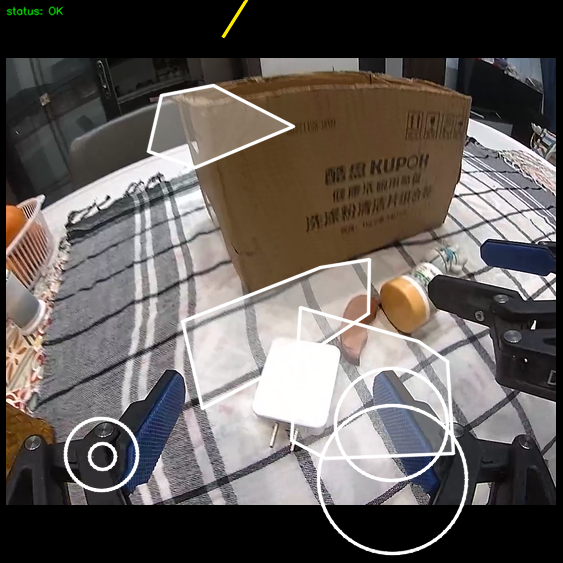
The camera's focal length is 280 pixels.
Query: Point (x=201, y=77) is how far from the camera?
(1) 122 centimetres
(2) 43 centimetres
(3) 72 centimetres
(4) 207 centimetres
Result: (1) 122 centimetres
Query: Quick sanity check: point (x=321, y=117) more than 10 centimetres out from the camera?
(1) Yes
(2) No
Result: (1) Yes
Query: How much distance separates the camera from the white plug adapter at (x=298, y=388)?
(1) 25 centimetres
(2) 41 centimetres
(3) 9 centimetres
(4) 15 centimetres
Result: (4) 15 centimetres
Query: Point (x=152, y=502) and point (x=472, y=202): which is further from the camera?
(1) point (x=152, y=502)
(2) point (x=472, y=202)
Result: (2) point (x=472, y=202)
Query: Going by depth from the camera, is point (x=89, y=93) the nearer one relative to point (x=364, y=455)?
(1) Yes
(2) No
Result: (2) No
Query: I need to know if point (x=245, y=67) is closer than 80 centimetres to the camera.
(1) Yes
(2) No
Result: (2) No
